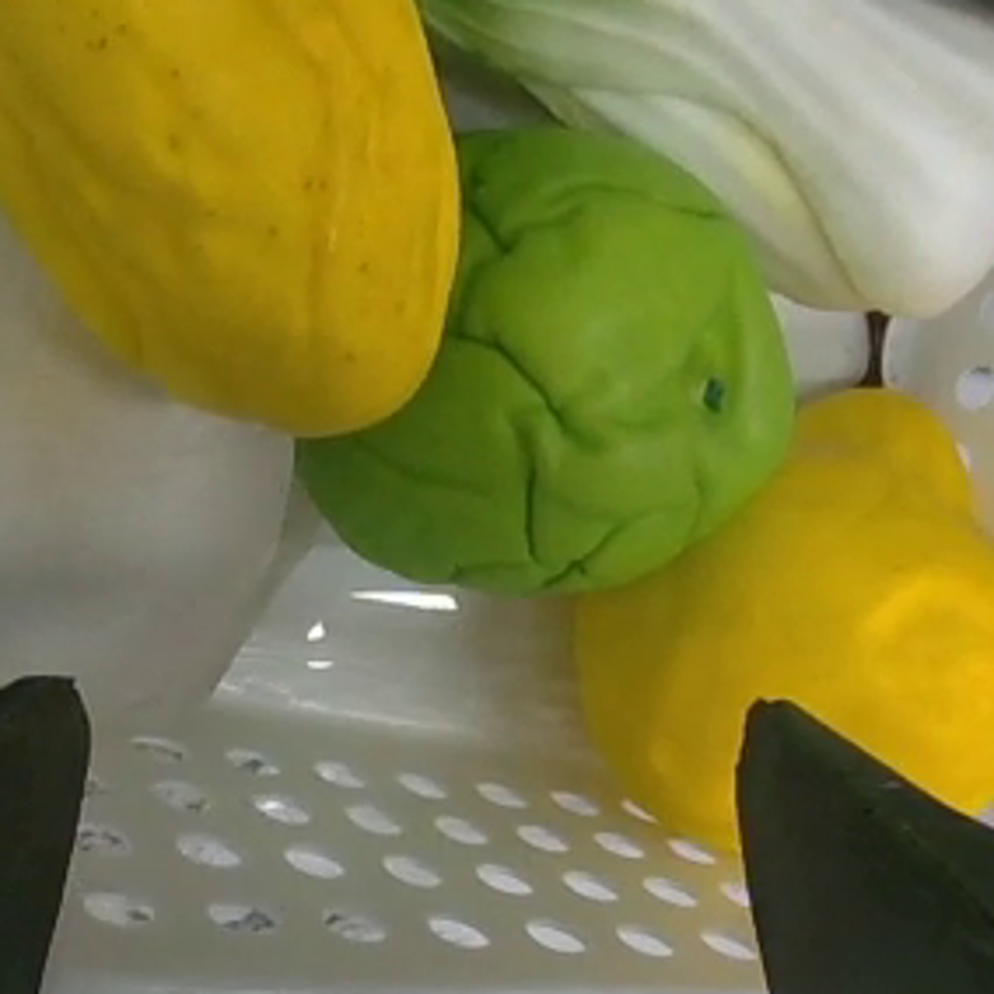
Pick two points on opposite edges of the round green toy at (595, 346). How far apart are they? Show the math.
Real span ≈ 6.0 cm
Opposite edges: (470, 586), (684, 177)
Span in pixels = √((684 - 470)² + (586 - 177)²) = 462 px
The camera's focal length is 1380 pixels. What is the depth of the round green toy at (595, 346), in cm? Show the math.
Depth = focal length × real span / span in pixels = 1380 × 6.0 / 462 = 17.9 cm
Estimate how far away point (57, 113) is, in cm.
12.1
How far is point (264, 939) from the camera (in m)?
0.158
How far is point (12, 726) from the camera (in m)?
0.128
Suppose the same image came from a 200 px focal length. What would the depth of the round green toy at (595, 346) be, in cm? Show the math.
Depth = focal length × real span / span in pixels = 200 × 6.0 / 462 = 2.6 cm
